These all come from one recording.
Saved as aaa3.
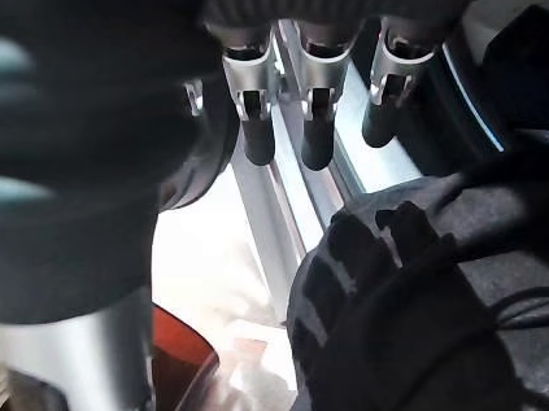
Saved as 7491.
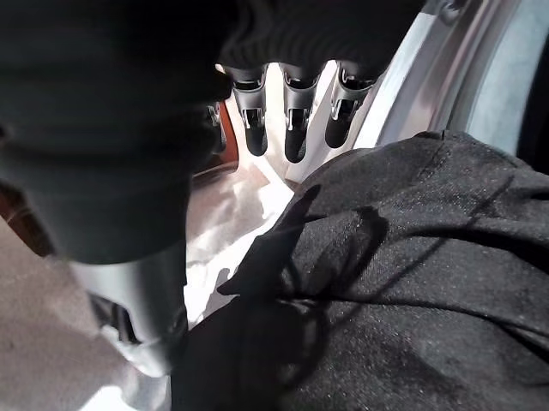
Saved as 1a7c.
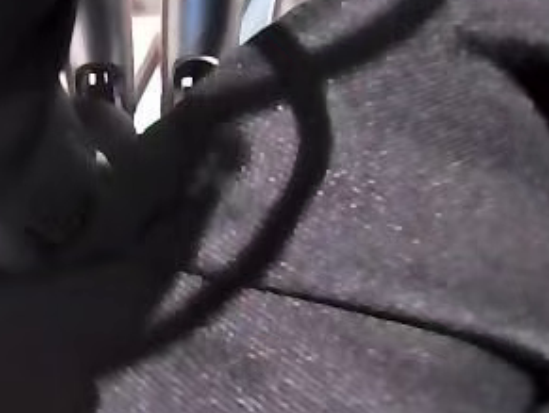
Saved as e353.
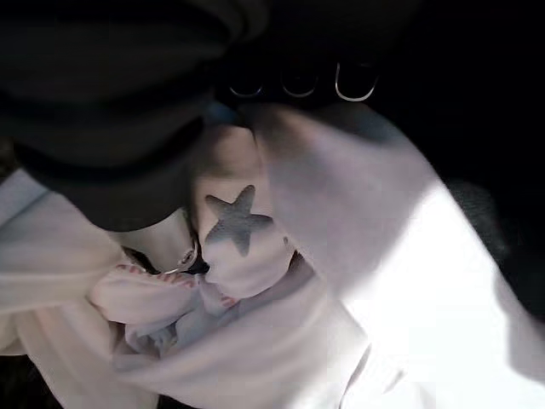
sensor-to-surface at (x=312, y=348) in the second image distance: 10 centimetres
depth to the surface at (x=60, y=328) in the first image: 7 centimetres
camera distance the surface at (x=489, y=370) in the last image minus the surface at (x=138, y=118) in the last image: 2 centimetres
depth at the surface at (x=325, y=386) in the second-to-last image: 6 centimetres
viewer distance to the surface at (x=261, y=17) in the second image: 6 centimetres
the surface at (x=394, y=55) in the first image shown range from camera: 14 centimetres
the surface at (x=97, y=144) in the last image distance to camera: 6 centimetres
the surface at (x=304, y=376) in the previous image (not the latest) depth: 6 centimetres
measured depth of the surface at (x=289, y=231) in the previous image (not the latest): 7 centimetres
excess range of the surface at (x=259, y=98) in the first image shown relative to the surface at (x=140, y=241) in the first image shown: 9 centimetres
